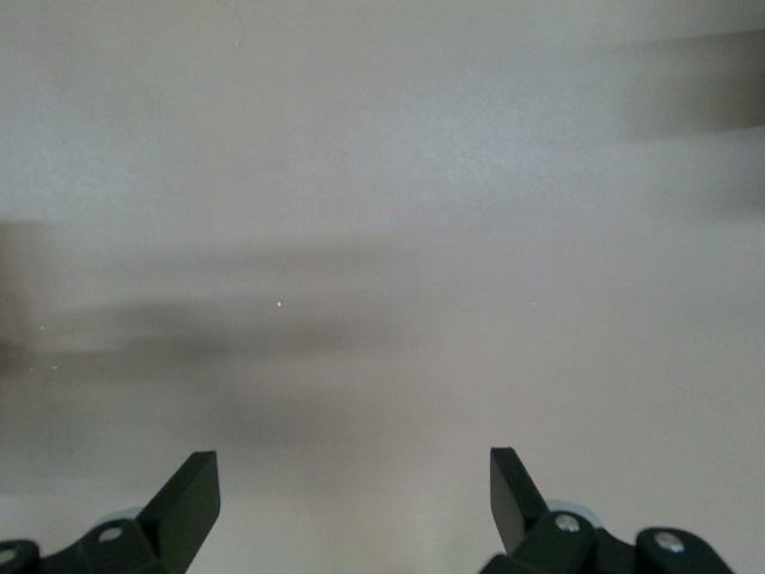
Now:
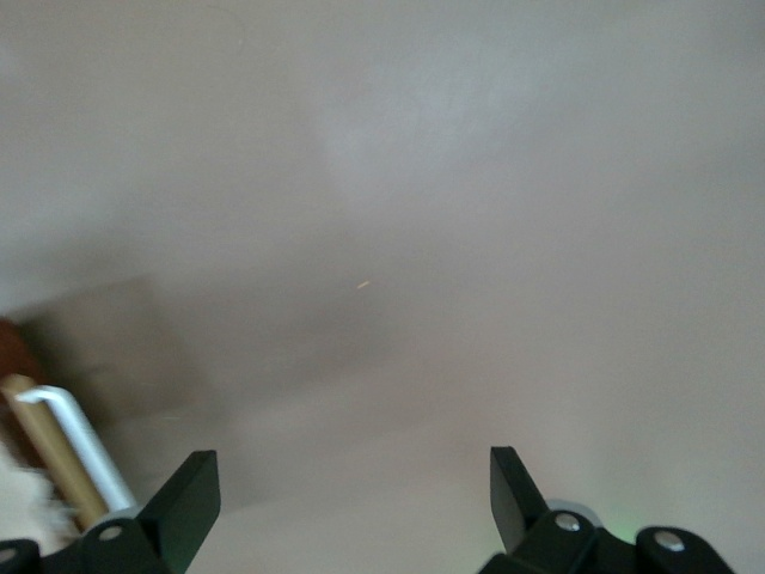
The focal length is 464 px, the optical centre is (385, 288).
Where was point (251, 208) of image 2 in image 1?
[192, 195]
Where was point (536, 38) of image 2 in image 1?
[502, 140]
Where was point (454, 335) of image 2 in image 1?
[342, 380]
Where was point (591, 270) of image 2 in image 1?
[485, 365]
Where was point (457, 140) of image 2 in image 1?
[402, 204]
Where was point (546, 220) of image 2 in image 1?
[460, 305]
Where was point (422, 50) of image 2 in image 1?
[397, 112]
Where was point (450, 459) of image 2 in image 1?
[300, 494]
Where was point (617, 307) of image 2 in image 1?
[499, 407]
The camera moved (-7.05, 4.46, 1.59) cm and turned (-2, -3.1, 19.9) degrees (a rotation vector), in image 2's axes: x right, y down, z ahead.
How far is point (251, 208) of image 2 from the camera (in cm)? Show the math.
In image 1: (192, 195)
Lens distortion: small
With the camera's turn undone = (192, 195) rotated by (2, 3.1, -19.9) degrees = (197, 247)
Shift in x = 197 - 251 = -54 px
Pixels from centre = 197 - 385 = -188 px
Depth = (focal length × move right - pixels from centre × move ahead) / shift = (464 × (-7.05) - (-188) × 1.59) / (-54) = (-3271.2 - (-298.92)) / (-54) = -2972.28 / (-54) = 55.0 cm
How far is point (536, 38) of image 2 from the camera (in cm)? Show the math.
In image 1: (502, 140)
Lens distortion: small
With the camera's turn undone = (502, 140) rotated by (2, 3.1, -19.9) degrees = (468, 84)
Shift in x = 468 - 536 = -68 px
Pixels from centre = 468 - 385 = 83 px
Depth = (focal length × move right - pixels from centre × move ahead) / shift = (464 × (-7.05) - 83 × 1.59) / (-68) = (-3271.2 - 131.97) / (-68) = -3403.17 / (-68) = 50.0 cm
